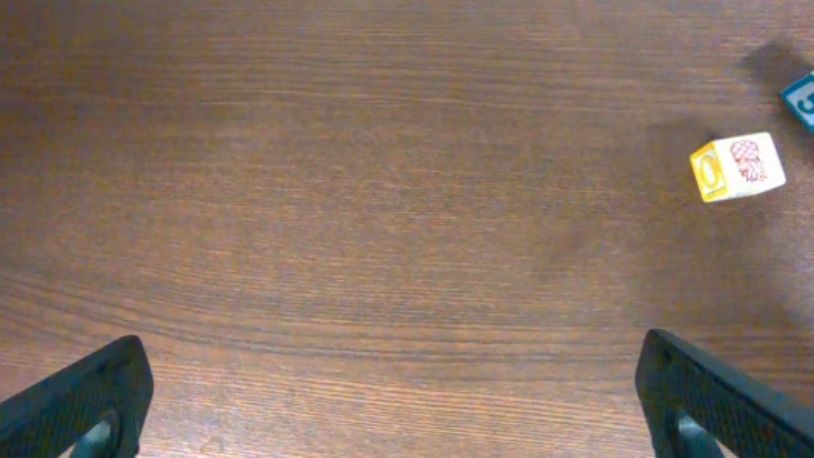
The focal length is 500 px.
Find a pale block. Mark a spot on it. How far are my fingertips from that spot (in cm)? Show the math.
Where the fingertips would meet: pixel (392, 362), depth ~ 9.5 cm
Pale block: pixel (736, 163), depth ~ 26.9 cm
Forward = object depth - fingertip depth = 26.9 - 9.5 = 17.4 cm
Right of the fingertips ~ 18.6 cm
Down from the fingertips ~ -4.6 cm
Total distance = sqrt(forward**2 + right**2 + down**2) = sqrt(17.4**2 + 18.6**2 + (-4.6)**2) = 25.9 cm
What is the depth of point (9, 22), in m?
0.39
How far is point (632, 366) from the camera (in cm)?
27.9
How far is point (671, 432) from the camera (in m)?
0.08
